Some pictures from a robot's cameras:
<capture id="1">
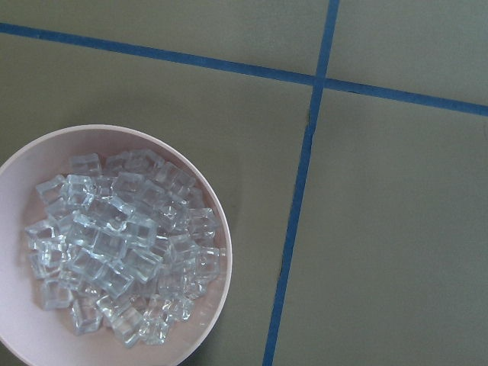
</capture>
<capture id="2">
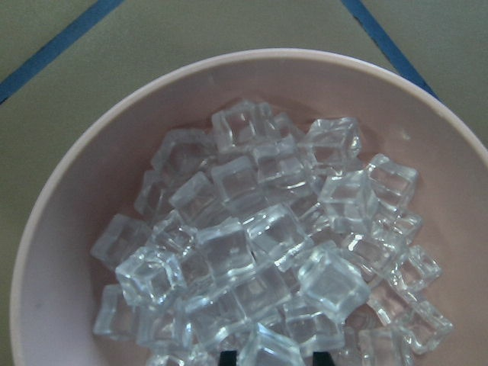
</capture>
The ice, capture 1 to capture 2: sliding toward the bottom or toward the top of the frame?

toward the bottom

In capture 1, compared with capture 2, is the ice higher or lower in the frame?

higher

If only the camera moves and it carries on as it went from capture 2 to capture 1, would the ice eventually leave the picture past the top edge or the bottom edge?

the top edge

